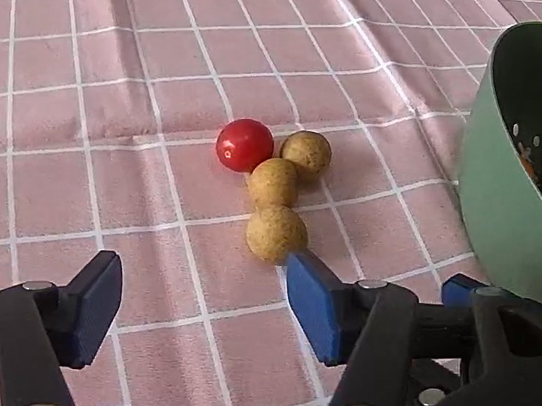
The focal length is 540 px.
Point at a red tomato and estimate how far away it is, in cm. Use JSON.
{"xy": [246, 141], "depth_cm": 25.9}
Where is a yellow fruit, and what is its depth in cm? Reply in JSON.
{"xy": [274, 180], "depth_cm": 24.7}
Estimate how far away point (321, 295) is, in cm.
11.2
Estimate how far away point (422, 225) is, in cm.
26.4
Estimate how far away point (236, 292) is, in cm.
22.9
